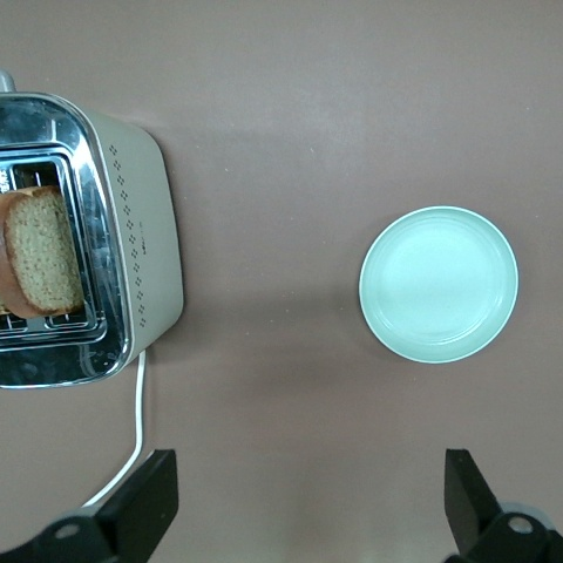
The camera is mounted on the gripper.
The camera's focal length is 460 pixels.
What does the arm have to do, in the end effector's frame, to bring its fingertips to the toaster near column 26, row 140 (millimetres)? 242 millimetres to the left / 162 millimetres up / 210 millimetres forward
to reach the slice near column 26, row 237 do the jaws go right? no
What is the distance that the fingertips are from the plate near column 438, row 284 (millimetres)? 441 millimetres
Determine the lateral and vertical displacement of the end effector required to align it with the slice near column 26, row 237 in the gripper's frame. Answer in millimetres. 236 millimetres to the left / 84 millimetres up
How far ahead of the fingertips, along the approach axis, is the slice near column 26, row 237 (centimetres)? 19.5 centimetres
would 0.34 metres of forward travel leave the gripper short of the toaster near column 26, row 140 no
